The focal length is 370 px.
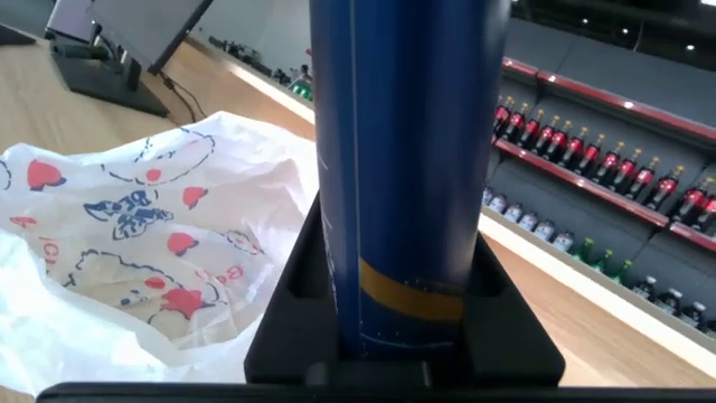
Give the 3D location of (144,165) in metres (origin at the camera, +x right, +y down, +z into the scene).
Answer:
(-0.191, -0.033, 0.327)

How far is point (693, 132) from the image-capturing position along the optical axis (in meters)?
1.600

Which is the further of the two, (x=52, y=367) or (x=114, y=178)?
(x=114, y=178)

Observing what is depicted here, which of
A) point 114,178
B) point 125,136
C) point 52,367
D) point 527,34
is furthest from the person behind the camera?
point 527,34

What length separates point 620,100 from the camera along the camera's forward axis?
1.764m

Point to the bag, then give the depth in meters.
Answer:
(134, 252), 0.339 meters

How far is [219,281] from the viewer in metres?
0.366

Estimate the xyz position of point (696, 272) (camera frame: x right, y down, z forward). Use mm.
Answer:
(1549, 323, 1659)

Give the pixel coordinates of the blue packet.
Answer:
[405, 167]

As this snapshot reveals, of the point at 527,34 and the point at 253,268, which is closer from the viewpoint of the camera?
the point at 253,268

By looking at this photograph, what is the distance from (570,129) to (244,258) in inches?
84.71

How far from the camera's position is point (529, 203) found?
211.6cm

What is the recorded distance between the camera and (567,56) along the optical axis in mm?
2047

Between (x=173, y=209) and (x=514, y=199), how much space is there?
211.7 cm

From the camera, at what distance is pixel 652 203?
1.669m

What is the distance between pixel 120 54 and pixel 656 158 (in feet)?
7.476

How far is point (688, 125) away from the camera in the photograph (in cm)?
160.1

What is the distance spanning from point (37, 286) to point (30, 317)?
1.5 cm

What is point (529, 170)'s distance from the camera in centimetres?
212.3
